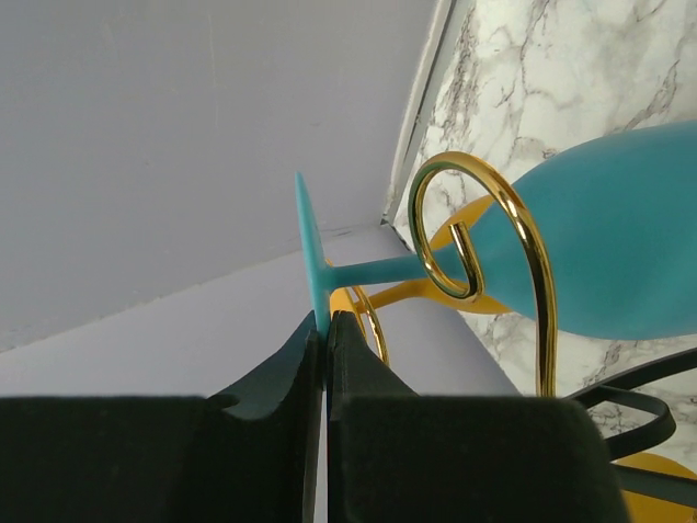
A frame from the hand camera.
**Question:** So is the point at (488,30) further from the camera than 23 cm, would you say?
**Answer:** Yep

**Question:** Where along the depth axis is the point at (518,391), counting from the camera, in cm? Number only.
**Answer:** 54.0

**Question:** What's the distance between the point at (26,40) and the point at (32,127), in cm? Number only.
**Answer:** 7.1

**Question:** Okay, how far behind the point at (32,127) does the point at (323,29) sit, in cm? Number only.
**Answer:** 6.4

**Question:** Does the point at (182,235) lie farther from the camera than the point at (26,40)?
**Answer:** Yep

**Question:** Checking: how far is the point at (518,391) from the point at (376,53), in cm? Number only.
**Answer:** 43.9

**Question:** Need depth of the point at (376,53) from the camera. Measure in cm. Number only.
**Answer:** 46.4

